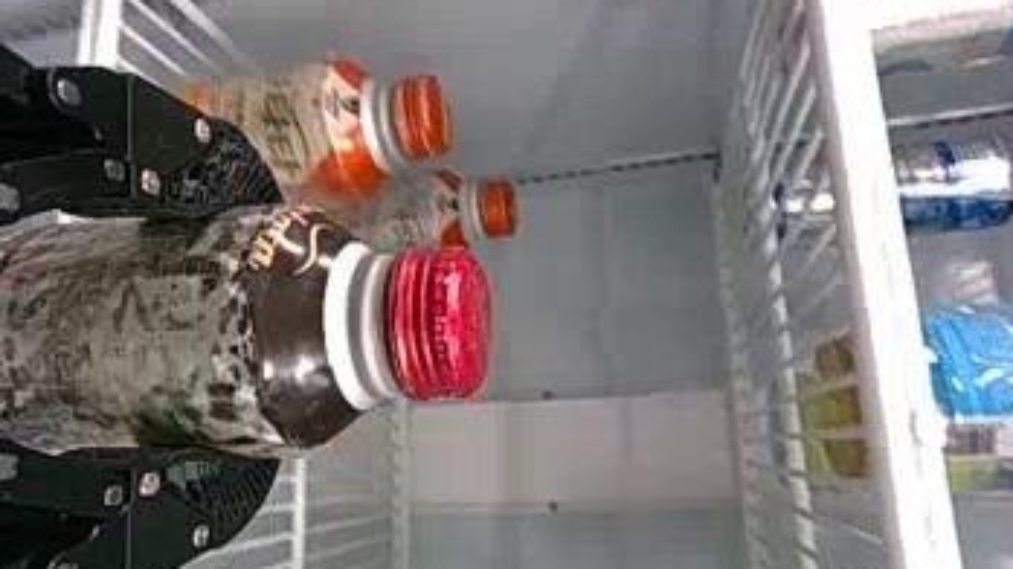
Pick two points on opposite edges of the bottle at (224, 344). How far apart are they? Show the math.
True size ≈ 5.0 cm
Endpoints: (224, 216), (224, 448)
Size in the image = 448 - 216 = 232 px
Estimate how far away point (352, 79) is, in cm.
28.1
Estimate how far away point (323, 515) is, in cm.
45.2
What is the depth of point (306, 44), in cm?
36.9
